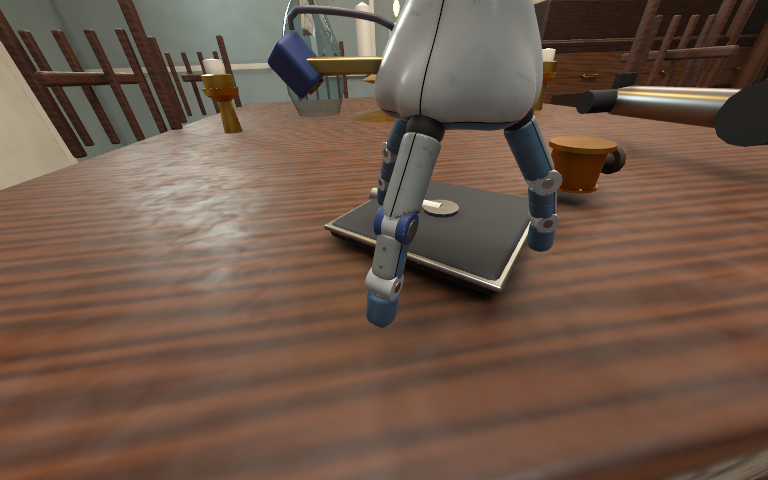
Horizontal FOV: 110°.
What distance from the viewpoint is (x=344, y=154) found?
0.634 metres

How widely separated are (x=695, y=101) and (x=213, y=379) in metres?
0.736

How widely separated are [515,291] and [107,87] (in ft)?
14.279

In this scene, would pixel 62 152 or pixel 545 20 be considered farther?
pixel 62 152

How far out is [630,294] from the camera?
8.50 inches

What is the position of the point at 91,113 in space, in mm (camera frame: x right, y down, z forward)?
(-2987, -1292, 2771)

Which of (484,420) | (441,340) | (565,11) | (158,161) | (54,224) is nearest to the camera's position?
(484,420)

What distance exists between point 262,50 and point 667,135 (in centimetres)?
354.8

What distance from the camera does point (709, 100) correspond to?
16.66 inches

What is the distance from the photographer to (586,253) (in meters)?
0.265

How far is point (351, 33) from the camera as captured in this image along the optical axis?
3029mm

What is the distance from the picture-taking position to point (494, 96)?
119 mm

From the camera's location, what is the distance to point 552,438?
0.134m

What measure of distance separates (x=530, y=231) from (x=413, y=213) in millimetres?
126

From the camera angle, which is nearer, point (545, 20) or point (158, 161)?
point (158, 161)

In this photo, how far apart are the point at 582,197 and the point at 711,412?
11.76 inches

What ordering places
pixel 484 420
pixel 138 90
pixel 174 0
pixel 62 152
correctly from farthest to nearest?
pixel 138 90 > pixel 174 0 > pixel 62 152 > pixel 484 420

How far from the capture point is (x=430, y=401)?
152 mm

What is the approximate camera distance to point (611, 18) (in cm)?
190.2

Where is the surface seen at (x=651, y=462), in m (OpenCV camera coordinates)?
(0.126, 0.105, 0.128)

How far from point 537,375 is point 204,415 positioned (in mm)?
192

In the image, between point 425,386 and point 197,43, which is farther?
point 197,43

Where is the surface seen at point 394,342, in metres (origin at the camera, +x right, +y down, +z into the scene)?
(0.007, 0.070, 0.186)
